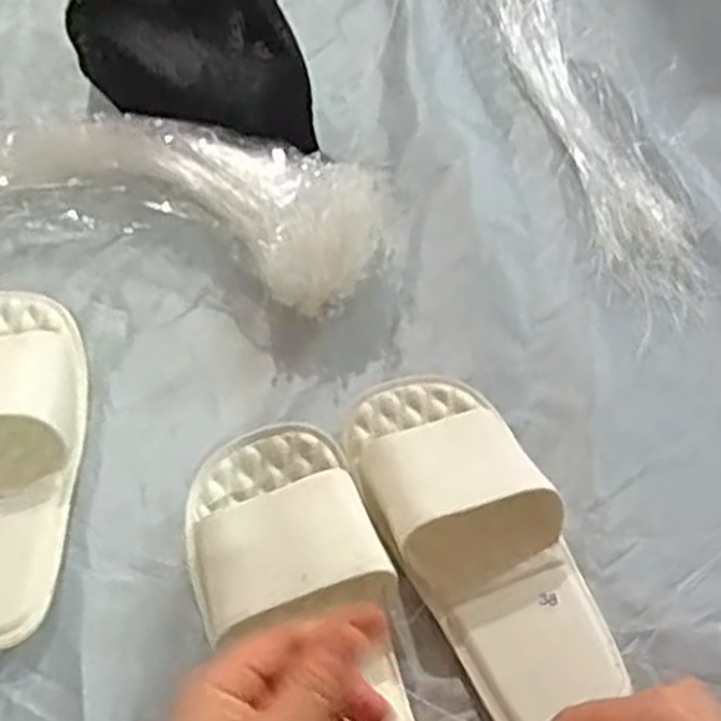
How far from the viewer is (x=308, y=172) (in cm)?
58.5

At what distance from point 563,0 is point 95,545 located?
0.560 metres

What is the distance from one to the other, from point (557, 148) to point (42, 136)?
13.92 inches

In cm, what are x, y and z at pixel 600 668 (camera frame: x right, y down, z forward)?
(12.5, 16.0, 43.5)

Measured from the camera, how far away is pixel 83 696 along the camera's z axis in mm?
448

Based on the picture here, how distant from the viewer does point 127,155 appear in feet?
2.034

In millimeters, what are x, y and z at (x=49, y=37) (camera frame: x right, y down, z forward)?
(-241, -248, 757)

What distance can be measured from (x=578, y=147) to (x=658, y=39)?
0.155 metres

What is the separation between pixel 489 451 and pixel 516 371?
0.079 meters

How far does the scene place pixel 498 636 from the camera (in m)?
0.442

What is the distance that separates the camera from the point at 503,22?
0.730 m

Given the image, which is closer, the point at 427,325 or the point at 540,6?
the point at 427,325

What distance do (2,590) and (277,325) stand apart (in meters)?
0.224

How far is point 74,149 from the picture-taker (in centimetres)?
62.4

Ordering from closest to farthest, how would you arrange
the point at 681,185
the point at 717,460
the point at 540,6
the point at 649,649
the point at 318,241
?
1. the point at 649,649
2. the point at 717,460
3. the point at 318,241
4. the point at 681,185
5. the point at 540,6

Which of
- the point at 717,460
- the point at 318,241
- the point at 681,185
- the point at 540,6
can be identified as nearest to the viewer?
the point at 717,460

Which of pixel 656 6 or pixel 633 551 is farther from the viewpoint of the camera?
pixel 656 6

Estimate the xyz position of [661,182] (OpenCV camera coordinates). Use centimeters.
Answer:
(21.2, -12.3, 62.5)

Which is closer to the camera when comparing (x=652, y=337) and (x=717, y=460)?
(x=717, y=460)

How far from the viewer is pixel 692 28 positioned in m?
0.738

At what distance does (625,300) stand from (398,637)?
0.273m

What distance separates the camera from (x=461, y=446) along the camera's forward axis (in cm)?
49.9

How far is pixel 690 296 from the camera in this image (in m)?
0.578
